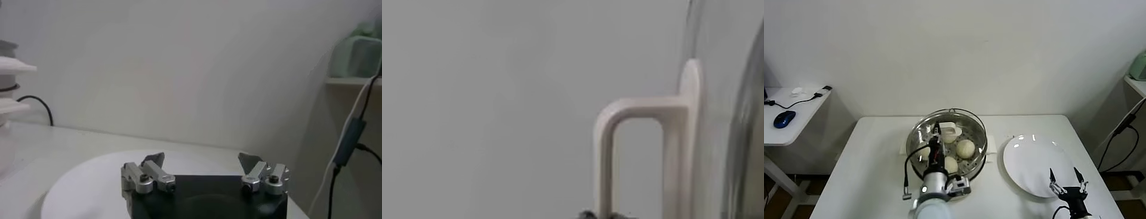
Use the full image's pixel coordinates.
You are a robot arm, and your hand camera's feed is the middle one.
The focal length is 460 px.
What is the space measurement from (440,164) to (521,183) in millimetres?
106

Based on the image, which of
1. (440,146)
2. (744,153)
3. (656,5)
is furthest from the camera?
(440,146)

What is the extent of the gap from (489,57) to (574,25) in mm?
111

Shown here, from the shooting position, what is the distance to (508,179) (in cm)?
57.4

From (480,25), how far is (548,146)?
0.169 metres

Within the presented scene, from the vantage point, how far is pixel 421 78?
57.3 cm

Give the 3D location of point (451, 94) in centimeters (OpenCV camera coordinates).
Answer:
(-15.2, -1.8, 57.0)

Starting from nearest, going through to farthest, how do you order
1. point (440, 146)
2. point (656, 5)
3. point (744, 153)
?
point (744, 153), point (656, 5), point (440, 146)

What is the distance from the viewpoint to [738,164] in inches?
13.83

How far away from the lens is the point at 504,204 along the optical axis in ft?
1.896

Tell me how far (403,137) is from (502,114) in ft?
0.437

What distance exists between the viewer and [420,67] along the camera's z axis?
0.572 metres

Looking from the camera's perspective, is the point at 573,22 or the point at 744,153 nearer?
the point at 744,153

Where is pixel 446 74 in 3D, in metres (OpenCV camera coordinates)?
(-0.157, -0.043, 0.569)

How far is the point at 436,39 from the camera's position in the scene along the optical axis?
56.6cm

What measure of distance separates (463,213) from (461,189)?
1.30 inches

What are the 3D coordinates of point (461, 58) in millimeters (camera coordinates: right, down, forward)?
(-137, -62, 565)

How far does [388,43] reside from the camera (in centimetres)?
57.5

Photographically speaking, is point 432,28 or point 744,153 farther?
point 432,28

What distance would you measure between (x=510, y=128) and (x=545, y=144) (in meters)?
0.048

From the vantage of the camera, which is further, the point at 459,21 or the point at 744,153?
the point at 459,21

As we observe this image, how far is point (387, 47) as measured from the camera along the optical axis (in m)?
0.575

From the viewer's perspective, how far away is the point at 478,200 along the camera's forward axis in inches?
22.84
